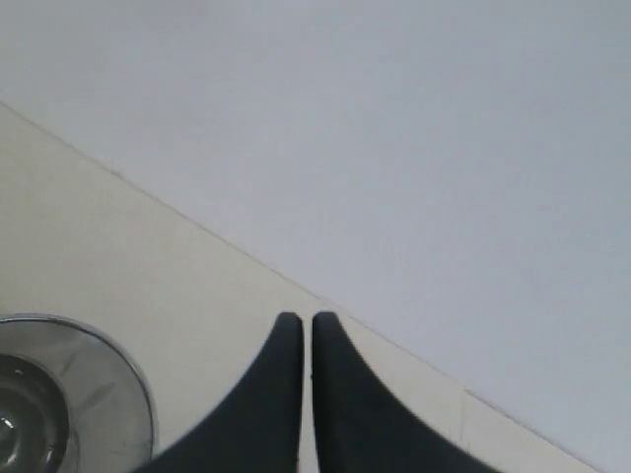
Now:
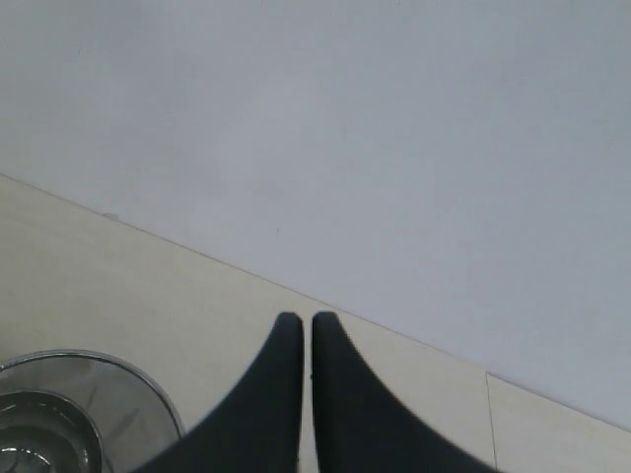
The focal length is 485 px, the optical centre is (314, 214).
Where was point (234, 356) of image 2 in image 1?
[217, 339]
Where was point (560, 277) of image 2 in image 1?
[559, 315]
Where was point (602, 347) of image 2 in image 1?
[586, 387]
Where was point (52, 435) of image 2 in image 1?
[22, 400]
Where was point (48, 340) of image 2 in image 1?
[31, 297]
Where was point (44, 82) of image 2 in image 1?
[62, 27]
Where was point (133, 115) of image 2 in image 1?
[151, 78]
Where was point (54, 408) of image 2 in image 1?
[28, 374]
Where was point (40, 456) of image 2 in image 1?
[7, 421]
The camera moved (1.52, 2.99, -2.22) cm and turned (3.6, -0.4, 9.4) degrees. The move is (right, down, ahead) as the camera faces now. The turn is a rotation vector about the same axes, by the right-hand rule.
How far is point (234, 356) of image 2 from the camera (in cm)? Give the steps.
Match in image 1: (217, 339)
Lens distortion: small
Corrected for the turn = (217, 339) rotated by (-3.6, 0.4, -9.4) degrees = (243, 386)
Shift in y = 386 - 356 = 30 px
Pixels from centre = 386 - 214 = 172 px
Depth = (focal length * move down - pixels from centre * move ahead) / shift = (485 * 2.99 - 172 * (-2.22)) / 30 = (1450.15 - (-381.84)) / 30 = 1831.99 / 30 = 61.1 cm
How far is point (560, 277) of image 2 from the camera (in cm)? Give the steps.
Match in image 1: (559, 315)
Lens distortion: small
Corrected for the turn = (559, 315) rotated by (-3.6, 0.4, -9.4) degrees = (582, 305)
Shift in y = 305 - 277 = 28 px
Pixels from centre = 305 - 214 = 91 px
Depth = (focal length * move down - pixels from centre * move ahead) / shift = (485 * 2.99 - 91 * (-2.22)) / 28 = (1450.15 - (-202.02)) / 28 = 1652.17 / 28 = 59.0 cm
